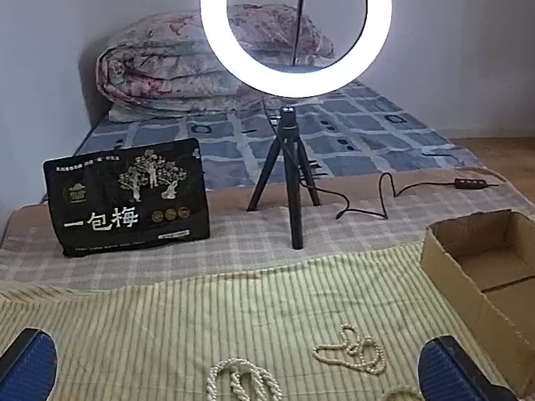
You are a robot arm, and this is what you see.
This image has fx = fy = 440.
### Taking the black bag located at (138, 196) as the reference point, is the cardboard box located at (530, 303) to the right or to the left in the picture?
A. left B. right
B

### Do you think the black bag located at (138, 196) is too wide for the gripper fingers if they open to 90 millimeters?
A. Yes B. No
A

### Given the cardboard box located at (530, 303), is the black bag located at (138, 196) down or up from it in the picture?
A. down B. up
B

